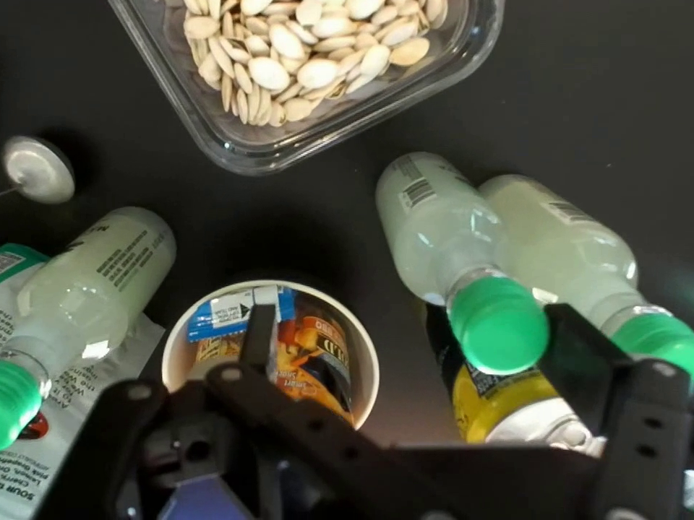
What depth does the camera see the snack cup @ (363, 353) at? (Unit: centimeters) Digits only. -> 27.9
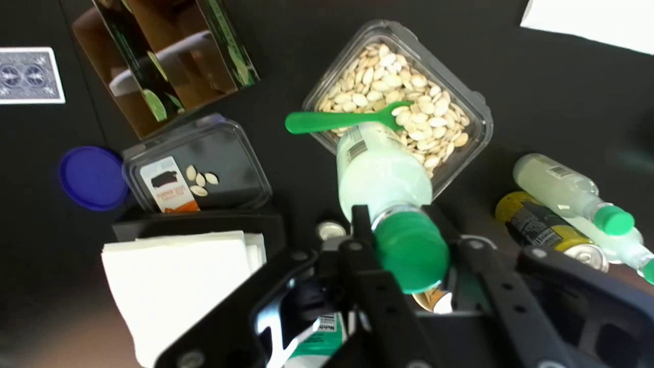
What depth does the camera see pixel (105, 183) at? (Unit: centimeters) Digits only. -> 50.5
